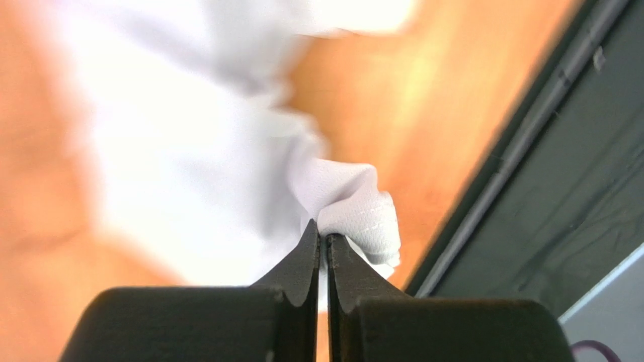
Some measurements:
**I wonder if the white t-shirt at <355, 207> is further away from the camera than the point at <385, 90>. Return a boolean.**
False

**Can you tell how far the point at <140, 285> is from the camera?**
Roughly 27.2 cm.

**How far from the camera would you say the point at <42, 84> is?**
The camera is 17.2 cm from the point at <42, 84>.

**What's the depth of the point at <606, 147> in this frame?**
The depth is 18.9 cm.

